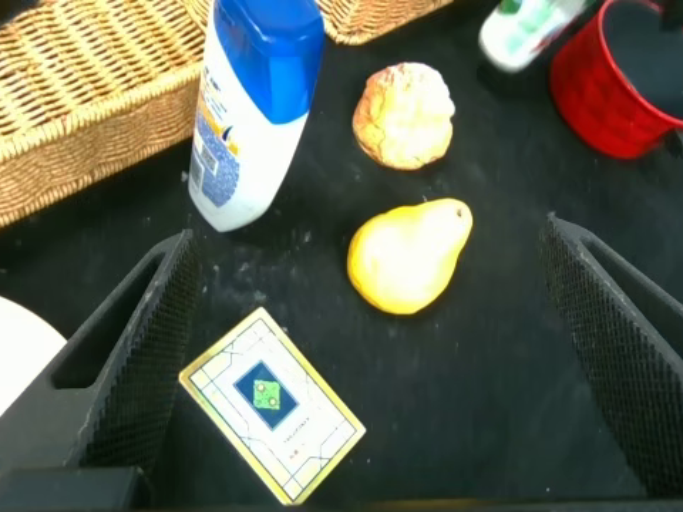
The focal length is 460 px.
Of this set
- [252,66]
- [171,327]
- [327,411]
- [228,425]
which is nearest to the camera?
[171,327]

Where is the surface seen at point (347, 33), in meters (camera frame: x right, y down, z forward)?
(0.005, -0.187, 0.383)

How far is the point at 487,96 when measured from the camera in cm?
43.1

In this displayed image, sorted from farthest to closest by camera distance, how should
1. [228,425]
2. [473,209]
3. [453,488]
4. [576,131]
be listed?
[576,131]
[473,209]
[453,488]
[228,425]

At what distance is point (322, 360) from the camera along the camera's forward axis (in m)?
0.293

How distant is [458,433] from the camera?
0.308 meters

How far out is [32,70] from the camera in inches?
10.96

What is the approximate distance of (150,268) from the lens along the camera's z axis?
9.8 centimetres

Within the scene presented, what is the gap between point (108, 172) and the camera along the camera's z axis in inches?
11.09

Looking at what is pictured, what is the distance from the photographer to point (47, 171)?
0.793 ft

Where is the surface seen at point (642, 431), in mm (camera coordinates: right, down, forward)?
(55, 32, 85)

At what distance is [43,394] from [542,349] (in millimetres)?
352

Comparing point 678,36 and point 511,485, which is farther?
point 678,36

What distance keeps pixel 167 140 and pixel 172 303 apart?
229mm

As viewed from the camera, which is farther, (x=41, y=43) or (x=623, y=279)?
(x=41, y=43)

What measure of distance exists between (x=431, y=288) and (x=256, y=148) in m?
0.144

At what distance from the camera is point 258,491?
0.834ft

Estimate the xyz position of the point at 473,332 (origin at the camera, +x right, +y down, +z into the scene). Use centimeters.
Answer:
(9.6, 5.6, 33.9)

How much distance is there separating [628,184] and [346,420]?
0.377m

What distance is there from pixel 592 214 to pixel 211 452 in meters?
0.379

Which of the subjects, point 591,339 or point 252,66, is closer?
point 591,339

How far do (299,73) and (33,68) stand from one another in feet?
0.698

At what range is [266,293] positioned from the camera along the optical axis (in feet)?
0.966
